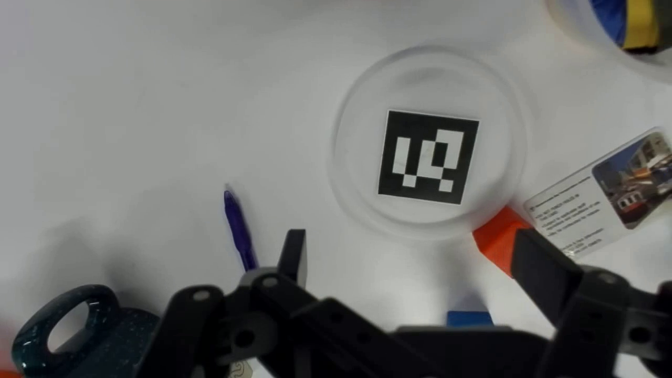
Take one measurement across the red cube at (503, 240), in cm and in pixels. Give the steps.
True size ≈ 3.4 cm
Endpoints: (488, 259), (522, 218)
Size in pixels = sqrt((522 - 488)^2 + (259 - 218)^2) = 53 px
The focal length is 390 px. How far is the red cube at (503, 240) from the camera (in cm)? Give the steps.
Distance = focal length * true size / size in pixels = 390 * 3.4 / 53 = 25.0 cm
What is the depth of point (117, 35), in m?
0.256
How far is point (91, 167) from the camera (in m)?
0.293
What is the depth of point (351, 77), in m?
0.243
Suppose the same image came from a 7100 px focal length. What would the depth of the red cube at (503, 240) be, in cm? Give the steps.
Distance = focal length * true size / size in pixels = 7100 * 3.4 / 53 = 455.5 cm
